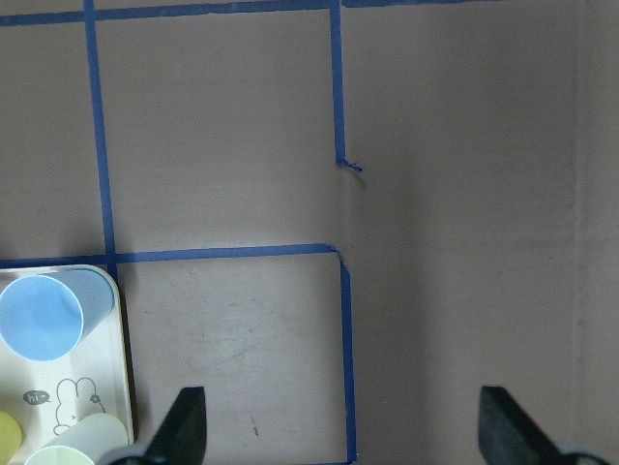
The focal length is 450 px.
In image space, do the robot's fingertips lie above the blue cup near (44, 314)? no
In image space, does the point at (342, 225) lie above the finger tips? yes
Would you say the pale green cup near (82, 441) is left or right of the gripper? left
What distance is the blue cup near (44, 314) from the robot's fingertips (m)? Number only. 0.387
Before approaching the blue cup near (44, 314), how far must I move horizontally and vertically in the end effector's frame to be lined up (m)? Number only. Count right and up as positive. [-0.275, -0.051]
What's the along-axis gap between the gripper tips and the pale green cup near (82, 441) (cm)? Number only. 23.2
